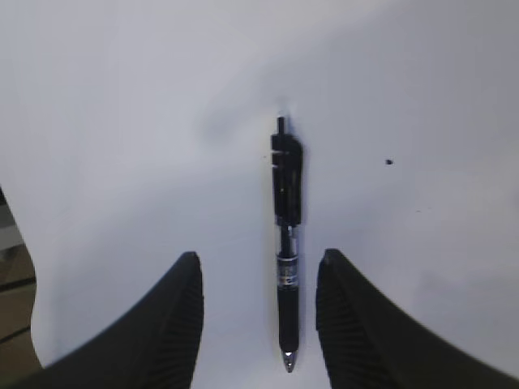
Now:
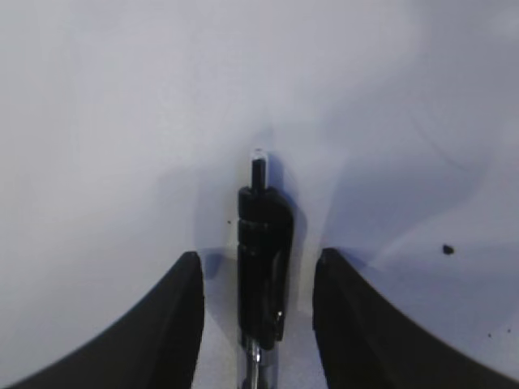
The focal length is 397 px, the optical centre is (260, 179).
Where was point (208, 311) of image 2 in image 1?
[254, 213]
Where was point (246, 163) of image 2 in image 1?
[274, 120]
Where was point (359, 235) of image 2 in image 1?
[340, 157]
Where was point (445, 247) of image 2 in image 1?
[387, 161]
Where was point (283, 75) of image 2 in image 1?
[292, 69]
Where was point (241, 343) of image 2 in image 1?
[276, 223]
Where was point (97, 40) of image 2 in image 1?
[185, 55]
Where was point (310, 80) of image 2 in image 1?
[307, 70]
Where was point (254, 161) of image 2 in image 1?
[278, 118]
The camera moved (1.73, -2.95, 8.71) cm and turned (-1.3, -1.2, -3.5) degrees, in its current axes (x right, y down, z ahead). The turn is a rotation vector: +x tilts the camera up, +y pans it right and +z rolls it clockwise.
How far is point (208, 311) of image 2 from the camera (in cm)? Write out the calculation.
In image 1: (254, 213)
Lens distortion: small
Without the rotation = (254, 213) rotated by (1.3, 1.2, 3.5) degrees = (261, 204)
Shift in y = 204 - 311 = -107 px
Pixels from centre = 204 - 179 = 25 px
Depth = (focal length · move down - pixels from centre · move ahead) / shift = (397 · (-2.95) - 25 · 8.71) / (-107) = (-1171.15 - 217.75) / (-107) = -1388.9 / (-107) = 13.0 cm
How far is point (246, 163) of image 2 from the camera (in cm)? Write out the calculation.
In image 1: (274, 120)
Lens distortion: small
Without the rotation = (274, 120) rotated by (1.3, 1.2, 3.5) degrees = (286, 112)
Shift in y = 112 - 163 = -51 px
Pixels from centre = 112 - 179 = -67 px
Depth = (focal length · move down - pixels from centre · move ahead) / shift = (397 · (-2.95) - (-67) · 8.71) / (-51) = (-1171.15 - (-583.57)) / (-51) = -587.58 / (-51) = 11.5 cm
